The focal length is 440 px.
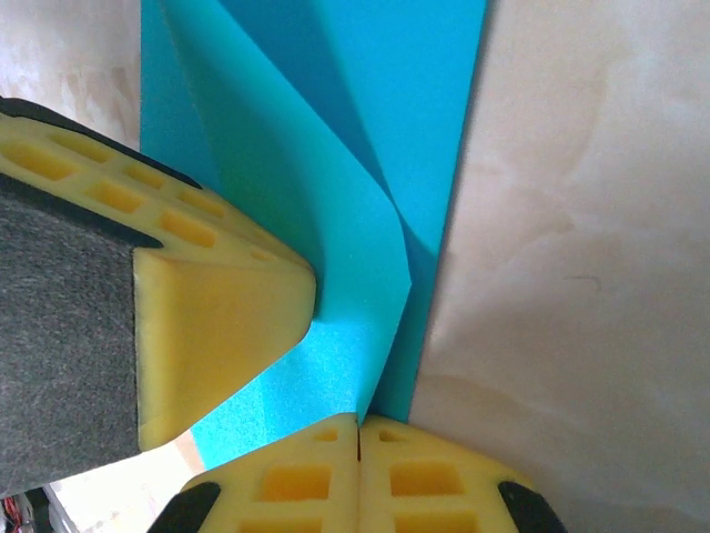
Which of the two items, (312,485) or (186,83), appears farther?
(186,83)

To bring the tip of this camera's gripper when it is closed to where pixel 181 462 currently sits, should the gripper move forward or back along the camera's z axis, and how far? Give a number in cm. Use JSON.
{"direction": "forward", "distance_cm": 6.3}

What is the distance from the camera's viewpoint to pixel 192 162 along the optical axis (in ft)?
0.358

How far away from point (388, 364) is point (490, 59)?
2.15 inches

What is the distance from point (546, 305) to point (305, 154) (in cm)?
5.1

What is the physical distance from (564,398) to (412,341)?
2.6 centimetres

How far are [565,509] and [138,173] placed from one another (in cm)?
9.8

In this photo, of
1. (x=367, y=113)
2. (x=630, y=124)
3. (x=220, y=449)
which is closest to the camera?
(x=630, y=124)

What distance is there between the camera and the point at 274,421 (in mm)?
111

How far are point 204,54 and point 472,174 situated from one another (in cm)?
6.6

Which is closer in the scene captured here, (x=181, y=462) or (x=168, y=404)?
(x=168, y=404)

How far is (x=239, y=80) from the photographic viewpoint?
90mm

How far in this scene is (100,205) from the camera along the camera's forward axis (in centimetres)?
6.5

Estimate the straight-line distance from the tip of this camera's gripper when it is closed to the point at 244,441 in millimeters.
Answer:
44

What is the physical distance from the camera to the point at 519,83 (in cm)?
6.0

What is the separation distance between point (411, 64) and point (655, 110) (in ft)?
0.114

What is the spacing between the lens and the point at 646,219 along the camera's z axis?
5.4 cm

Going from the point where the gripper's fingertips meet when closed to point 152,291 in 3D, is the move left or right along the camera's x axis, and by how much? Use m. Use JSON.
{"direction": "left", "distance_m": 0.029}

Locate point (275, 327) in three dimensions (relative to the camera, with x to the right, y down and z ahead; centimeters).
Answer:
(-1.5, 1.0, 8.2)

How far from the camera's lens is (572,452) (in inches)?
2.58

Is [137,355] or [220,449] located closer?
[137,355]

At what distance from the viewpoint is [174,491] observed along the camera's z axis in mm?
166

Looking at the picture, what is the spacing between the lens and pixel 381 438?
0.080m

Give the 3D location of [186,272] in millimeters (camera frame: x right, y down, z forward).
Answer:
(-24, 0, 62)

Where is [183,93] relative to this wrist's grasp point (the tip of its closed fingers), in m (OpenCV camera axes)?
(-0.042, -0.078, 0.012)

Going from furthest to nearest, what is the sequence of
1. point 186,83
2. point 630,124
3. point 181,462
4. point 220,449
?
point 181,462, point 220,449, point 186,83, point 630,124

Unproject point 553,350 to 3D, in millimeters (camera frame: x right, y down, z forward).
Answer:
(29, 12, 64)
